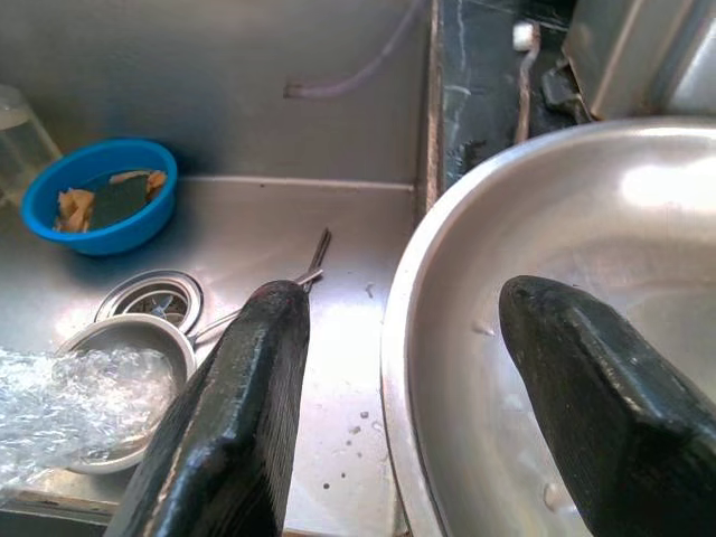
- From the camera's point of view, which is nearer: the point at (574, 324) or the point at (124, 403)?
1) the point at (124, 403)
2) the point at (574, 324)
- 2)
- From the camera's point of view, which is nearer: the point at (462, 289) or the point at (604, 330)?
1) the point at (462, 289)
2) the point at (604, 330)
- 2)
- From the camera's point of view, which is nearer: the point at (63, 324) or the point at (587, 413)?
1) the point at (587, 413)
2) the point at (63, 324)
- 1)
- Say how far the point at (604, 330) is from the point at (124, 403).
1) 30.6 centimetres
2) 18.3 centimetres
3) 10.9 centimetres
4) 6.5 centimetres
- 2)
- how far away is the point at (584, 162) from the camera in this shot
1) 14.9 centimetres
2) 25.8 centimetres
- 1)
- Report the point-to-point distance between the point at (462, 289) and the point at (574, 324).
1) 11.8 centimetres
2) 25.1 centimetres
3) 2.6 centimetres
4) 5.6 centimetres
- 4)
- I need the actual distance from the point at (584, 162) to the point at (587, 413), not the on-screen one.
1) 4.0 centimetres
2) 6.6 centimetres
3) 10.8 centimetres
- 3)
